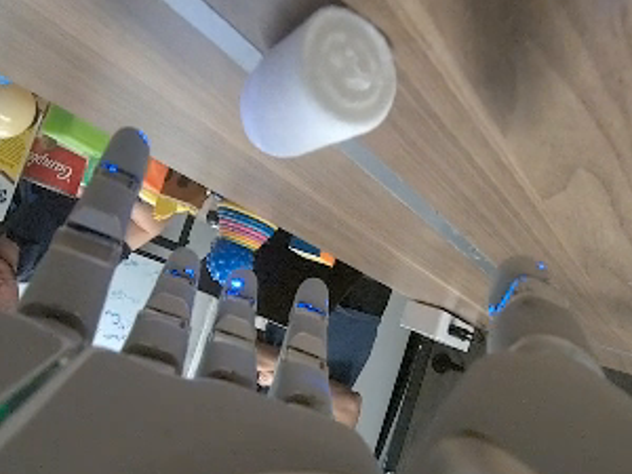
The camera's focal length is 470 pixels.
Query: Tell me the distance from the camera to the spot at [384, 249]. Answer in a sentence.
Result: The spot at [384, 249] sits 46.5cm from the camera.
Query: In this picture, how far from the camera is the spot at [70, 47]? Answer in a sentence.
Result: The camera is separated from the spot at [70, 47] by 24.7cm.
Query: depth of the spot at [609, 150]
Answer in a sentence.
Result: In camera coordinates, the spot at [609, 150] has a depth of 15.3cm.
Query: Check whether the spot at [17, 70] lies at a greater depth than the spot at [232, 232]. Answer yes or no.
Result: no
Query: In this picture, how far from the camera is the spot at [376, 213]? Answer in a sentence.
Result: The spot at [376, 213] lies at roughly 33.9cm from the camera.
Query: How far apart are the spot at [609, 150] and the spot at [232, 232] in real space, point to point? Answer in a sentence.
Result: A straight line from the spot at [609, 150] to the spot at [232, 232] would be 49.0cm long.
